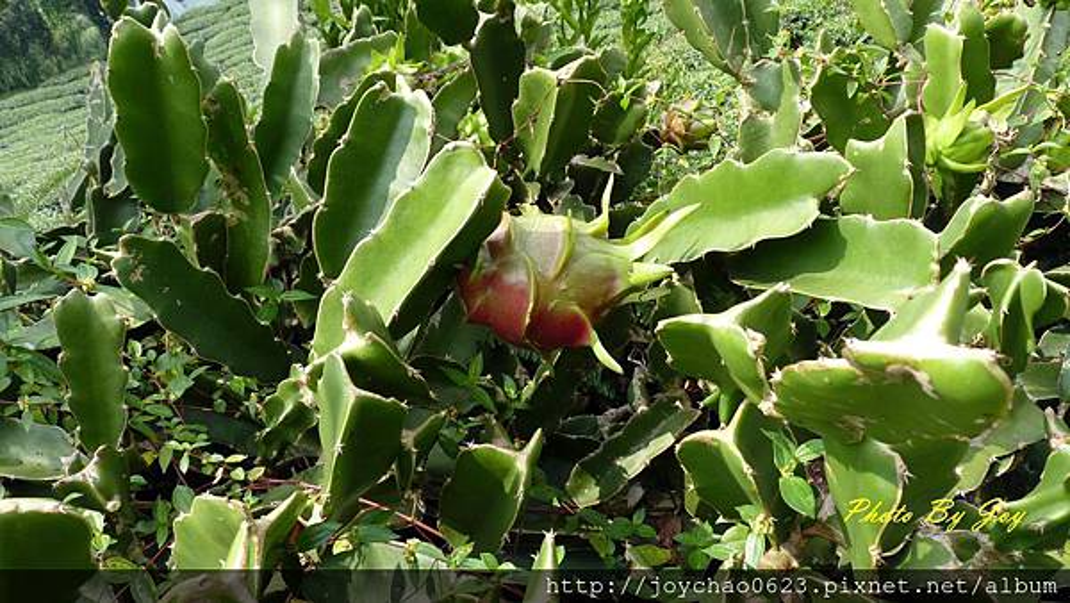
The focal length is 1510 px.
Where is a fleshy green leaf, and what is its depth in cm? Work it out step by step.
Location: (896, 391)
Endpoints: (776, 395), (1010, 389)
Apparent size = √((1010 − 776)² + (395 − 389)²) = 234 px
Real size ≈ 12.6 cm
Distance from the camera = focal length × real size / apparent size = 1510 × 12.6 / 234 = 81.3 cm
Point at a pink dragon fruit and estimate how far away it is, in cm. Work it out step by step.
Location: (557, 279)
Endpoints: (464, 300), (689, 211)
Apparent size = √((689 − 464)² + (300 − 211)²) = 242 px
Real size ≈ 16.7 cm
Distance from the camera = focal length × real size / apparent size = 1510 × 16.7 / 242 = 104.2 cm
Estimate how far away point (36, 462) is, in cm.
103.5
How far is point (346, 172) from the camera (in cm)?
110.3
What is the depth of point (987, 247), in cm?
108.8
